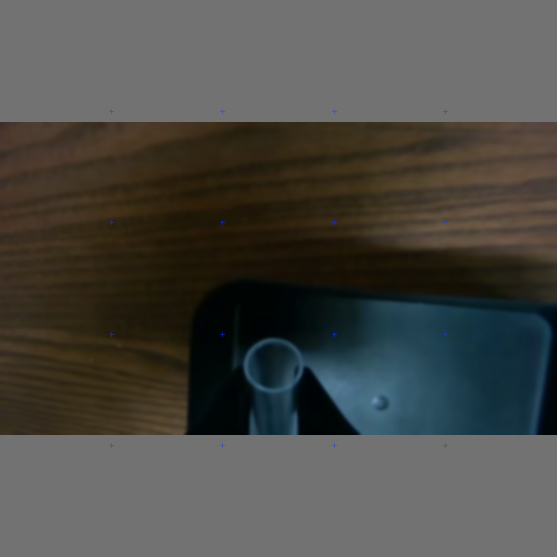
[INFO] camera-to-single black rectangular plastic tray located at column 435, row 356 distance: 15 centimetres
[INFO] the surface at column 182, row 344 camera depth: 16 centimetres
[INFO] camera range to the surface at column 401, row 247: 15 centimetres
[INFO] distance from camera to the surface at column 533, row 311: 14 centimetres
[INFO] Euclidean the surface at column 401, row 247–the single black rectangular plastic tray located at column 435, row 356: 6 centimetres
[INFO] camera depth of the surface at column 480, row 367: 15 centimetres
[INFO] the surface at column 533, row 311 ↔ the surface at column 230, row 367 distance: 16 centimetres
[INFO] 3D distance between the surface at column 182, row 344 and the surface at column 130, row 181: 10 centimetres
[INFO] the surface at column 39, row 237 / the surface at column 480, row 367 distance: 26 centimetres
